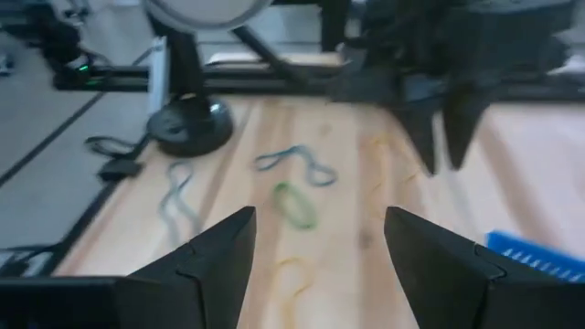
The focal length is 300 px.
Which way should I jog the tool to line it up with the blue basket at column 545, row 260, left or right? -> Right
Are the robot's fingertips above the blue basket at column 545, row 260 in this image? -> Yes
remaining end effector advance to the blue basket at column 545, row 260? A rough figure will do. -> Approx. 110 millimeters
